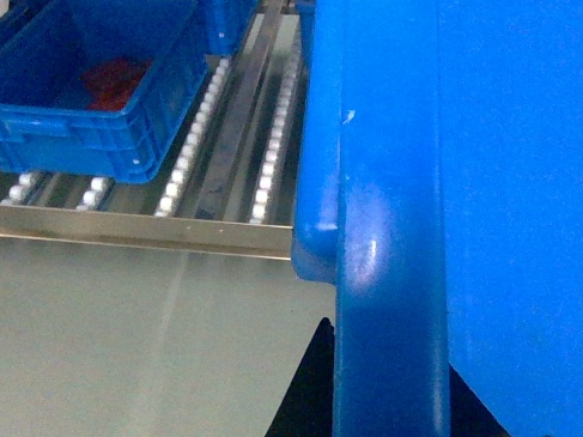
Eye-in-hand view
Prompt: what is distance of pixel <430, 176> to the camera
In millimetres, please. Digits only.
Response: 68

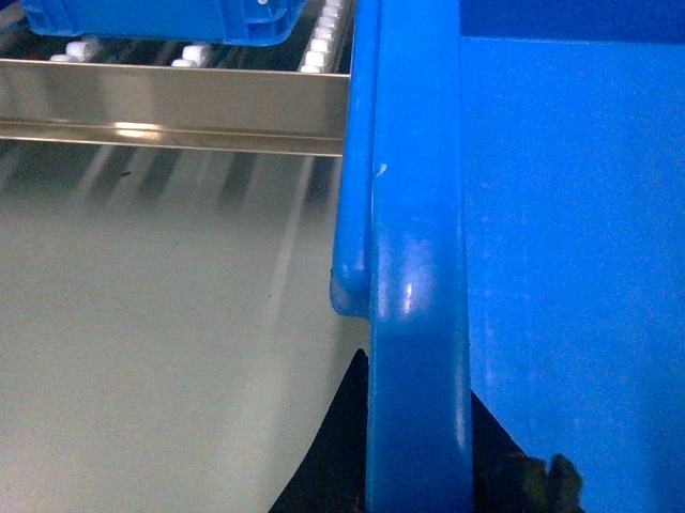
Prompt: what is distance of pixel <592, 100> to the camera
In millimetres, please. Digits only.
Response: 256

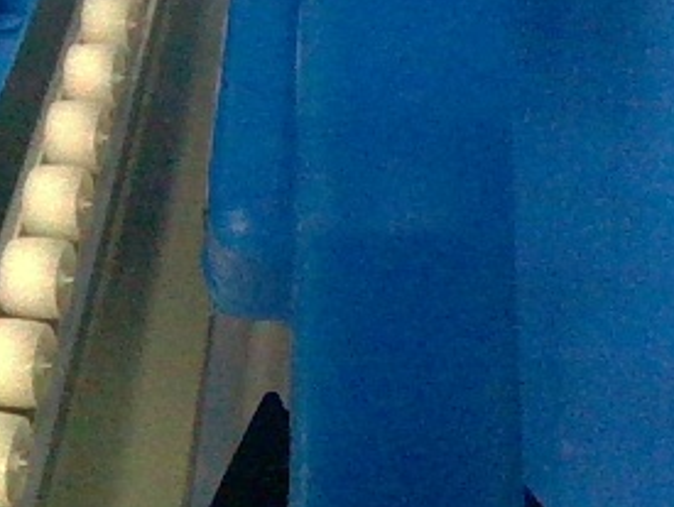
Prompt: what is distance of pixel <415, 500> to the camera
In millimetres, please. Digits only.
Response: 66

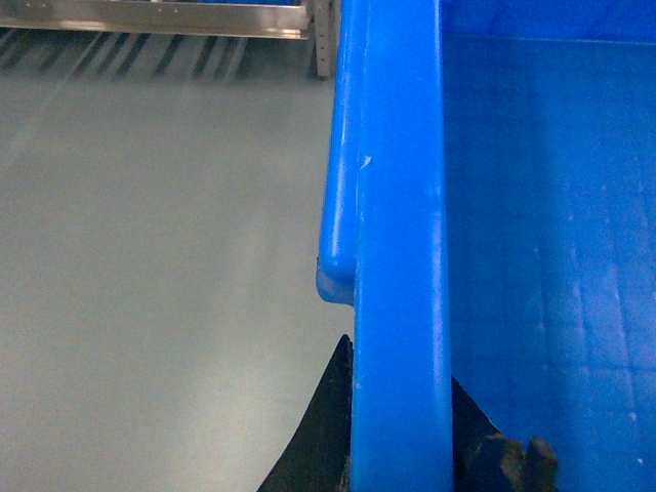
Prompt: what is distance of pixel <530, 292> to the camera
In millimetres, please. Digits only.
Response: 220

